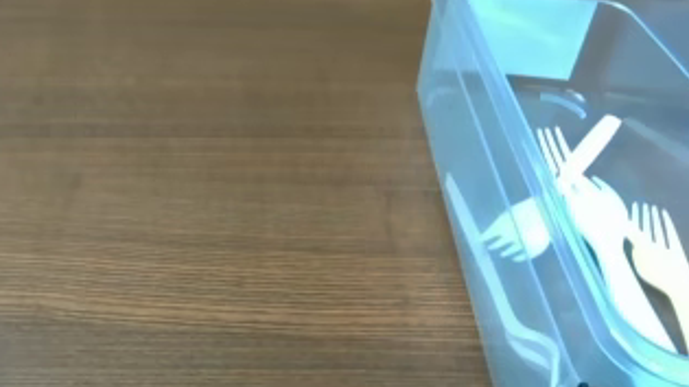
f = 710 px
1. Of the point at column 259, row 359 and the point at column 639, row 215, which sits deeper in the scene?
A: the point at column 639, row 215
B: the point at column 259, row 359
A
2. How far is the point at column 639, row 215 away from the point at column 499, row 156?
A: 27 cm
B: 16 cm
C: 45 cm
B
3. I want to know how far the point at column 499, row 156 is from the camera.
A: 14 cm
B: 60 cm
C: 29 cm
D: 127 cm
C
4. how far is the point at column 259, row 359 from the point at column 361, row 9 in real life
A: 129 cm
B: 18 cm
C: 35 cm
D: 67 cm
C
5. how far is it the point at column 121, row 372 to the point at column 283, row 86
A: 24 cm
B: 13 cm
A
